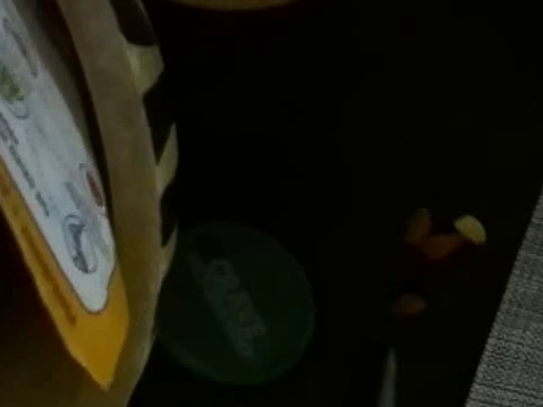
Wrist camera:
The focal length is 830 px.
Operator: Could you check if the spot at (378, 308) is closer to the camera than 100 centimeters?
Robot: yes
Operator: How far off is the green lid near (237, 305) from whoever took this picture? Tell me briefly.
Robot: Roughly 43.2 centimeters from the viewpoint.
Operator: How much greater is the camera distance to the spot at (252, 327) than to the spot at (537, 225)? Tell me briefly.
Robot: About 6.1 centimeters.
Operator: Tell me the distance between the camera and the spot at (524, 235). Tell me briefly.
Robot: Depth: 37.5 centimeters.
